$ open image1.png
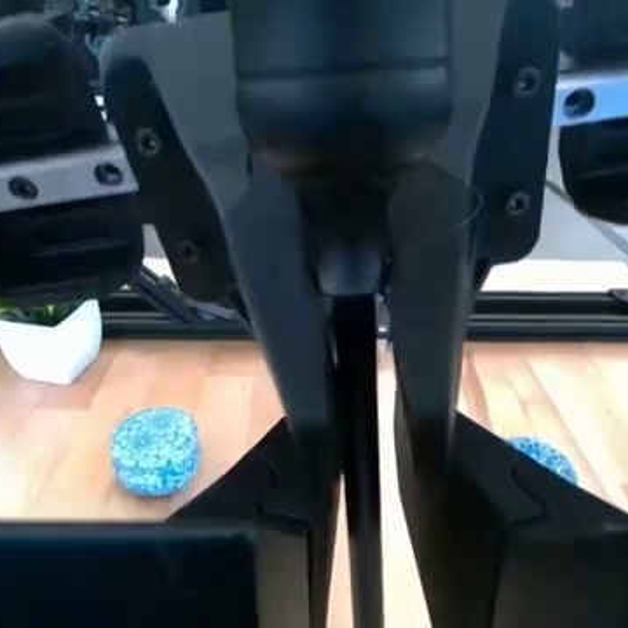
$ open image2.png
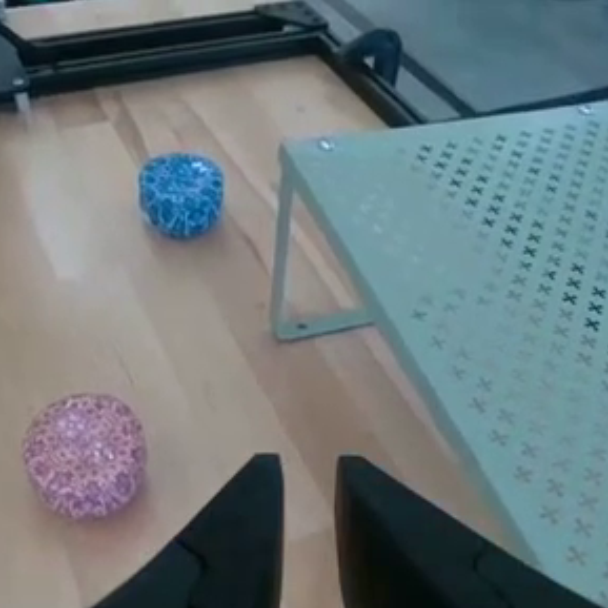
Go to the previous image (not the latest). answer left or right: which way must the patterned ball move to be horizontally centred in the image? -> Right
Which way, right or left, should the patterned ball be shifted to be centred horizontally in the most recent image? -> Right
